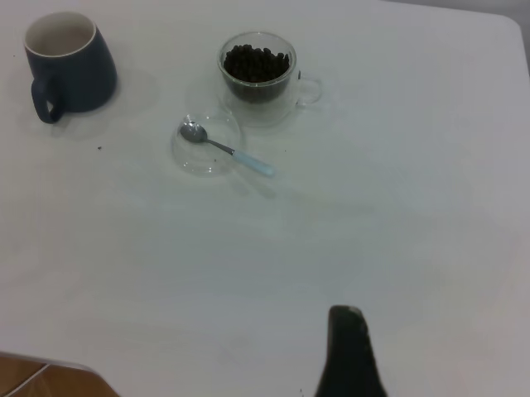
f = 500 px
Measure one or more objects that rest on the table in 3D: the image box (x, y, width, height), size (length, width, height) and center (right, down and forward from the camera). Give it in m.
- dark blue mug: [25, 12, 93, 111], [0.105, 0.082, 0.089], [-0.232, -0.146, 0.581] m
- clear glass cup: [217, 31, 105, 96], [0.127, 0.086, 0.070], [0.009, -0.138, 0.593] m

